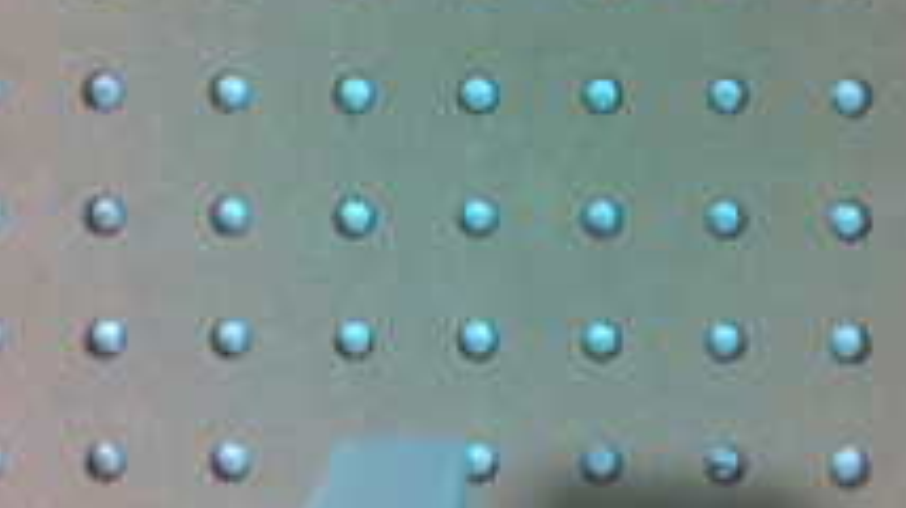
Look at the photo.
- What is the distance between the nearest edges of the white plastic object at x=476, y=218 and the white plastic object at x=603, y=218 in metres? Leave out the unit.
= 0.018
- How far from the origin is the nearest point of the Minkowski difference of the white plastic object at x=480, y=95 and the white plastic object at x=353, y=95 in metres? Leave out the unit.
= 0.017
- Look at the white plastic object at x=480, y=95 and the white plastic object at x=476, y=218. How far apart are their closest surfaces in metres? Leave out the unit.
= 0.018
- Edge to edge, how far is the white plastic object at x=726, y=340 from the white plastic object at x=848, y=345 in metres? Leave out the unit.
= 0.018
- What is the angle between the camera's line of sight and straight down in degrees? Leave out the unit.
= 8
